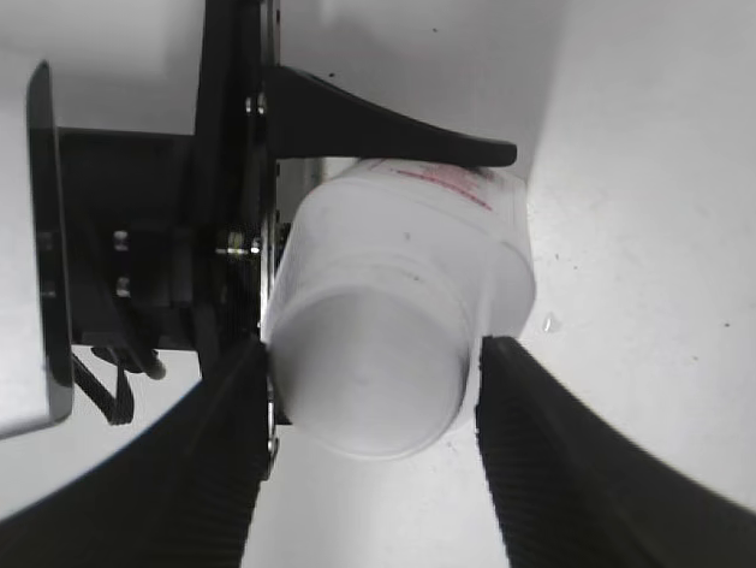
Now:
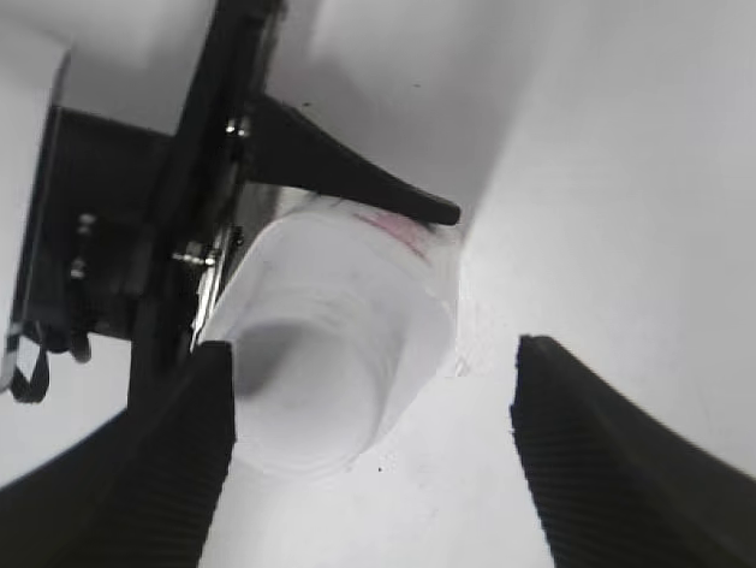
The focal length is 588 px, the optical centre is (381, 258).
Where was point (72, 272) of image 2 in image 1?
[118, 291]
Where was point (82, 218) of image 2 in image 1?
[116, 235]
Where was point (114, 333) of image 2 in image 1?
[177, 346]
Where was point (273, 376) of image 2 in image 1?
[338, 357]
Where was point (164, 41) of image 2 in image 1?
[173, 43]
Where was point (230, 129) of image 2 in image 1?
[248, 110]
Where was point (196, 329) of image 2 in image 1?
[260, 327]
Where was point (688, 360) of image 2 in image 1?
out of view
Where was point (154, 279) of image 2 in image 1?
[202, 282]
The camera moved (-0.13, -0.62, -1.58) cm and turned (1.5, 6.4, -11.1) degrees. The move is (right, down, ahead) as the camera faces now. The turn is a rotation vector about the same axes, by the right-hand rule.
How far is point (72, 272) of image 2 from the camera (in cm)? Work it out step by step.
Same point in image 1: (118, 291)
Lens distortion: small
With the camera's turn undone = (118, 291) rotated by (-1.5, -6.4, 11.1) degrees = (32, 248)
Parallax in x = 32 − 72 = -40 px
Pixels from centre = 32 − 381 = -349 px
Depth = (focal length × move right − pixels from centre × move ahead) / parallax = (588 × (-0.13) − (-349) × (-1.58)) / (-40) = (-76.44 − 551.42) / (-40) = -627.86 / (-40) = 15.7 cm
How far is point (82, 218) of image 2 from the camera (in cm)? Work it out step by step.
Same point in image 1: (116, 235)
Lens distortion: small
With the camera's turn undone = (116, 235) rotated by (-1.5, -6.4, 11.1) degrees = (42, 189)
Parallax in x = 42 − 82 = -40 px
Pixels from centre = 42 − 381 = -339 px
Depth = (focal length × move right − pixels from centre × move ahead) / parallax = (588 × (-0.13) − (-339) × (-1.58)) / (-40) = (-76.44 − 535.62) / (-40) = -612.06 / (-40) = 15.3 cm
